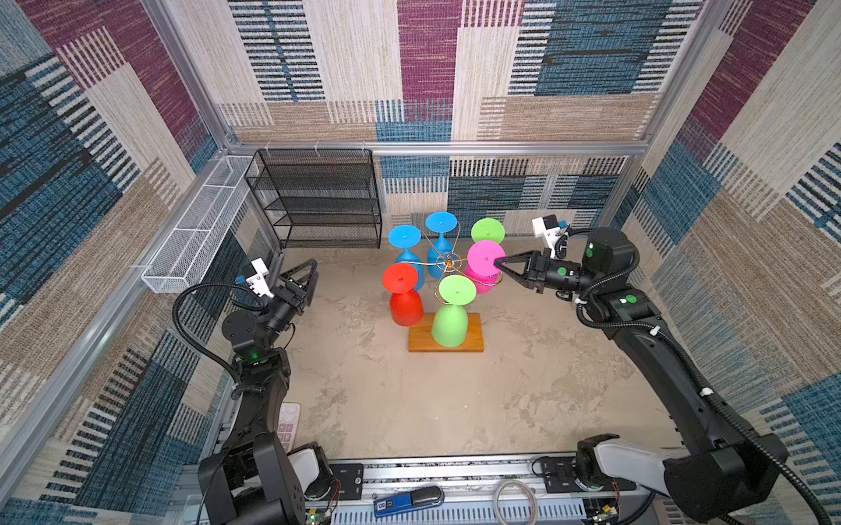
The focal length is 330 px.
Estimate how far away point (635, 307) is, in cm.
51.6
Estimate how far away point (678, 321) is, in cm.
87.4
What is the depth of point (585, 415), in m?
0.837
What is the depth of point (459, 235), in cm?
78.2
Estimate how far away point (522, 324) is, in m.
1.005
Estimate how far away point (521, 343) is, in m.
0.964
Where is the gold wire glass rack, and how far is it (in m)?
(450, 261), 0.735 m
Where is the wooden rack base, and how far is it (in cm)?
(419, 334), 96.9 cm
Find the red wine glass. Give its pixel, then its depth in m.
(401, 279), 0.702 m
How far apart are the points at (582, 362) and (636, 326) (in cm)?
48.1
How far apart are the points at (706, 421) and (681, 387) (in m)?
0.044
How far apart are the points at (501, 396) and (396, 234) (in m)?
0.503
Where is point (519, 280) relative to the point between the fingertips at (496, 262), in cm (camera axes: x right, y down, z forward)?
3.8, 3.5, -3.4
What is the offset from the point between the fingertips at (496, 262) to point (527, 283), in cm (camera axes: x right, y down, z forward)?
4.7, 4.1, -4.8
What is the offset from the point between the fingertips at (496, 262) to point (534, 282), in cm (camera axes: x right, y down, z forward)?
5.5, 3.8, -6.8
